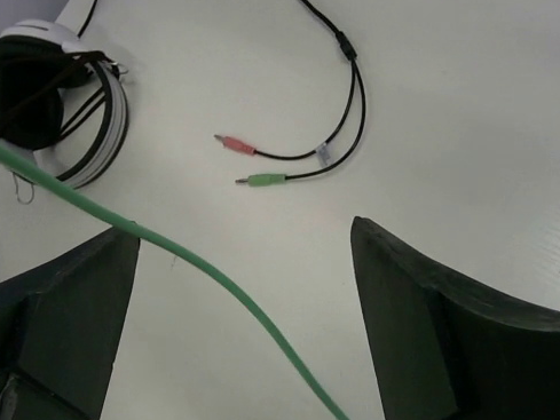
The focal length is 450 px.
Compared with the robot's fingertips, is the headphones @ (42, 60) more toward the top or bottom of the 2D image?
Top
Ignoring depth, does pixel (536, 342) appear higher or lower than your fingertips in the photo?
Lower
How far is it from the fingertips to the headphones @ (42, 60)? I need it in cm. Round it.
About 42 centimeters
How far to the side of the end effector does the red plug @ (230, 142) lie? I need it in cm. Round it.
Left 2 centimeters
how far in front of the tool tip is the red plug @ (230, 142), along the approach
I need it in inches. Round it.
About 8 inches
